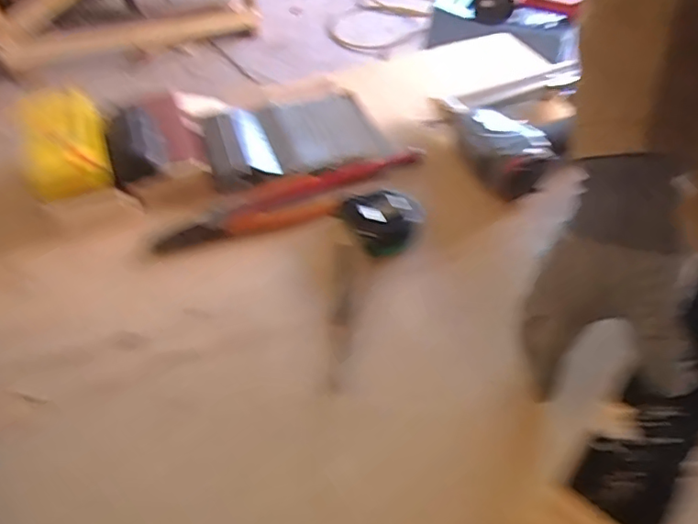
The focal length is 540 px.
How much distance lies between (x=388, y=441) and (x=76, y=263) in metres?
0.32

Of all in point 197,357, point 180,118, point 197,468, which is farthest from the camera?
point 180,118

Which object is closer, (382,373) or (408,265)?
(382,373)

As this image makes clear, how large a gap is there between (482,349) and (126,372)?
281mm

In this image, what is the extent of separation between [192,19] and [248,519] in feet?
5.46

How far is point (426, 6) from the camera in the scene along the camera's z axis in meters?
1.96

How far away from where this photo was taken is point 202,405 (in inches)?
16.54

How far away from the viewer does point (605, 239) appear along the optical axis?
0.33 m

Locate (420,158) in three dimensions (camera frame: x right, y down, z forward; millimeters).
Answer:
(79, -112, 579)

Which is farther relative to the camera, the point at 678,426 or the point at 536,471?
the point at 536,471

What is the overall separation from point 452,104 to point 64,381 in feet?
1.53

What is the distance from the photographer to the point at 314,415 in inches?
16.47

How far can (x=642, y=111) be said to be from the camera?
0.31 meters

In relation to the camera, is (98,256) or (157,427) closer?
(157,427)

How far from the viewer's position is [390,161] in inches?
22.73

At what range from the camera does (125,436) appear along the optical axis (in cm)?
40.0

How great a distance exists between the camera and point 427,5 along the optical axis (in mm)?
1960

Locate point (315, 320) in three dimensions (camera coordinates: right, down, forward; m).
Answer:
(-0.028, 0.050, 0.462)

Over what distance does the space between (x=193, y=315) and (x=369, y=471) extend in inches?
7.95

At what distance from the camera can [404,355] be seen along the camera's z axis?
1.412ft

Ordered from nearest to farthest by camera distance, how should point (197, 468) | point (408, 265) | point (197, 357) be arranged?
1. point (197, 468)
2. point (197, 357)
3. point (408, 265)

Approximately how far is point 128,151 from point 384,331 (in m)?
0.30

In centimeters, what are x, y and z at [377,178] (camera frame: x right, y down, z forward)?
(3.1, -8.8, 56.6)
